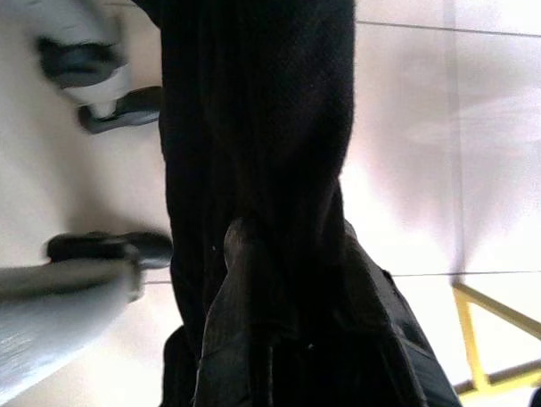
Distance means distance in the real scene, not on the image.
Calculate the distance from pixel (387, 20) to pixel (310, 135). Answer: Around 813 mm
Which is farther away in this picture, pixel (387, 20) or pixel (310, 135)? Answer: Pixel (387, 20)
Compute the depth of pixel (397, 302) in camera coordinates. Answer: Around 64 mm
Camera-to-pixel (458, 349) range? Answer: Around 734 mm
